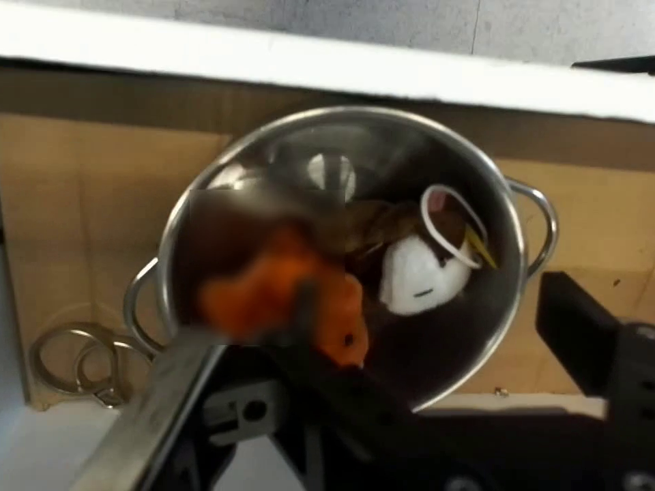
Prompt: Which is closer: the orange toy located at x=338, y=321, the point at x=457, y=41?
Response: orange toy located at x=338, y=321

